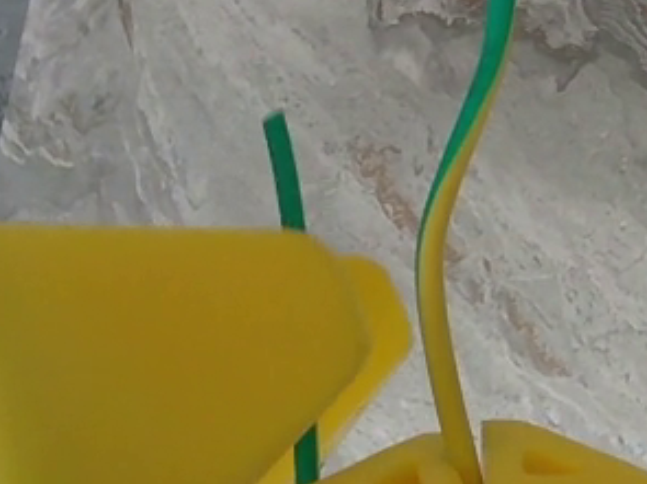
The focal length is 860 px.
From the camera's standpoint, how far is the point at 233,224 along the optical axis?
383 millimetres

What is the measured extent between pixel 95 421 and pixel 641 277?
20.3cm

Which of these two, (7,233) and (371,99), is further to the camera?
(371,99)

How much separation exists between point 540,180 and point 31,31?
0.380m

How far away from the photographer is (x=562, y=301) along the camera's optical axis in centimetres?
26.0

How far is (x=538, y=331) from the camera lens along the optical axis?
26.6 cm

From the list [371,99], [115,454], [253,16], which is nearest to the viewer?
[115,454]

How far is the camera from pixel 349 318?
87mm

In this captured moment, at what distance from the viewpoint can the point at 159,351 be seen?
2.94 inches

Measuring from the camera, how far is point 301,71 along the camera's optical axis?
356 mm

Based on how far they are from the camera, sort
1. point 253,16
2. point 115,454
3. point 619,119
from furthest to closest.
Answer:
point 253,16
point 619,119
point 115,454

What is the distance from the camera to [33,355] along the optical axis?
69 mm

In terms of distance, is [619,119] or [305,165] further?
[305,165]

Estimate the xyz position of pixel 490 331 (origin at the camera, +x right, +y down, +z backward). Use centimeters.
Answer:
(5.5, 2.9, -28.0)

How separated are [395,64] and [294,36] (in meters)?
0.062

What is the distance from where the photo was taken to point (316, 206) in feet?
1.131

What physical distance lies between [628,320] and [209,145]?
0.220 meters

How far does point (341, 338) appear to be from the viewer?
0.085 m

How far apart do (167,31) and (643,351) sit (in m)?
0.288

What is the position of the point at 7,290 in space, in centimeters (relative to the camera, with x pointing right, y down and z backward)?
(-2.3, 0.3, -7.0)

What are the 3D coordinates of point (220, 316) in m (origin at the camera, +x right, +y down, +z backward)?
(-0.009, 0.006, -0.079)

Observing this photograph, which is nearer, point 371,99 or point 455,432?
point 455,432
